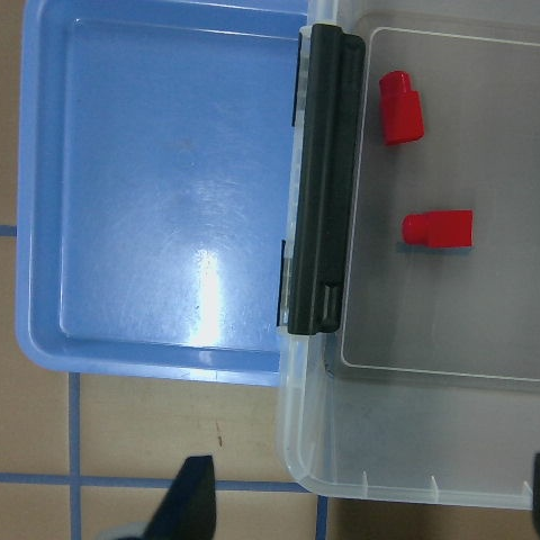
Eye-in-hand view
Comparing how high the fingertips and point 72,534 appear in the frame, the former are higher.
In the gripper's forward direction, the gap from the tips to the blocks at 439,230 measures 28.7 centimeters.
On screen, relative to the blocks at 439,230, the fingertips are lower.
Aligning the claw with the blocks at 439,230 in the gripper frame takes 7.4 centimeters right and 6.3 centimeters up.
